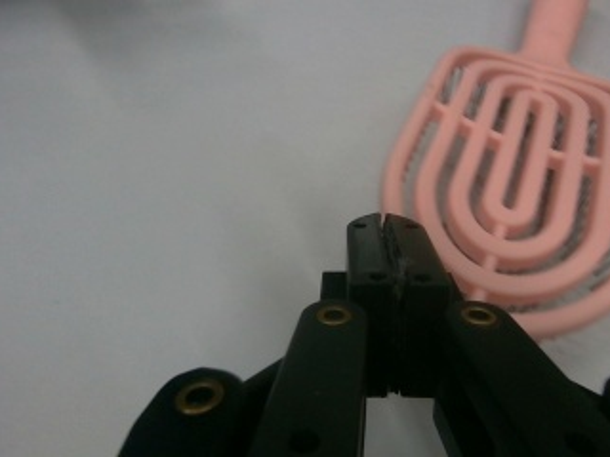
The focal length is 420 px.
| distance camera to the point at x=412, y=315 | 7 cm |
| the hairbrush @ x=528, y=179 depth value | 11 cm |
| the point at x=431, y=277 range from camera | 7 cm |
| camera depth of the point at x=332, y=84 | 19 cm |
| the point at x=361, y=259 range from camera | 8 cm |
